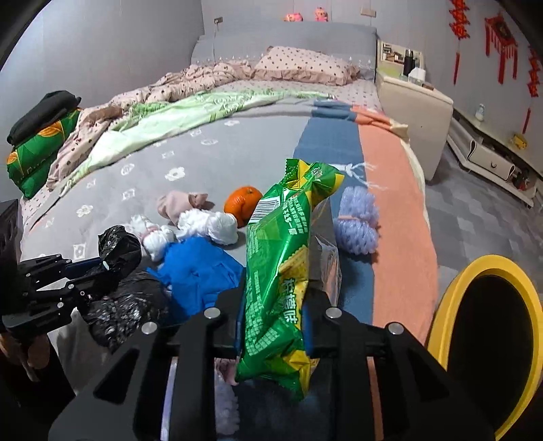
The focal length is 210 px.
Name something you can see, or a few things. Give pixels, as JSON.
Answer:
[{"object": "yellow bin", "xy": [441, 325]}]

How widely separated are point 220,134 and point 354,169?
35.7 cm

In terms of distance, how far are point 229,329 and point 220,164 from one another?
0.36 meters

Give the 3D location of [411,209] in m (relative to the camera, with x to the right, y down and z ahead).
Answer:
(0.208, -0.016, 0.262)

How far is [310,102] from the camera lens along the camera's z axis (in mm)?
613

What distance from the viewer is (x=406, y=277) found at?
0.19 metres

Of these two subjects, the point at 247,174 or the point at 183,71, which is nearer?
the point at 247,174

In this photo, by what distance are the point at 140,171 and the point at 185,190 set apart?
18.5 centimetres

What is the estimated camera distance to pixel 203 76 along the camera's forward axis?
1.31 metres

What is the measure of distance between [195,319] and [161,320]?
72mm

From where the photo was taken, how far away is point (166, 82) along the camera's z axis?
132.8 cm

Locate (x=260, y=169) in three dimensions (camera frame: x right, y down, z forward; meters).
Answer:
(-0.021, -0.089, 0.360)

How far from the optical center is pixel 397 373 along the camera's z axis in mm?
42

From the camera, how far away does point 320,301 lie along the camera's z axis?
86mm

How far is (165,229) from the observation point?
241mm

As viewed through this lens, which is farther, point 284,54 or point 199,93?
point 284,54

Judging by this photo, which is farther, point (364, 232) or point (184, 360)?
point (364, 232)

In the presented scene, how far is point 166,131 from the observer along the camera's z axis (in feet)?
1.83
